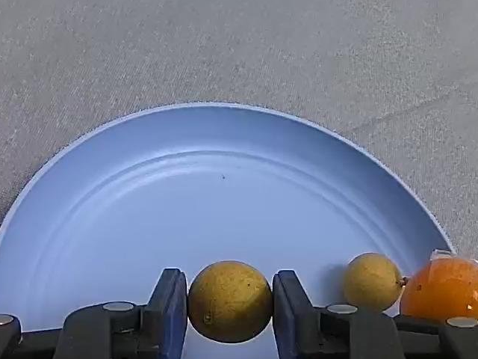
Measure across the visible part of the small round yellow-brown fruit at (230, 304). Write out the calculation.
True size ≈ 2.2 cm
Edge pixels: (230, 261), (230, 342)
Size in the image = 342 − 261 = 81 px
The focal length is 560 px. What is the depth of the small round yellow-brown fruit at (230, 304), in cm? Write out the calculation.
Distance = focal length × true size / size in the image = 560 × 2.2 / 81 = 15.2 cm
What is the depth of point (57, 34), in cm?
31.3
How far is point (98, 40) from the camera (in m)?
0.32
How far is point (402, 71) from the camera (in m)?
0.36
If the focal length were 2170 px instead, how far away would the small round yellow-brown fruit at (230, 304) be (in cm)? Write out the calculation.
Distance = focal length × true size / size in the image = 2170 × 2.2 / 81 = 58.9 cm
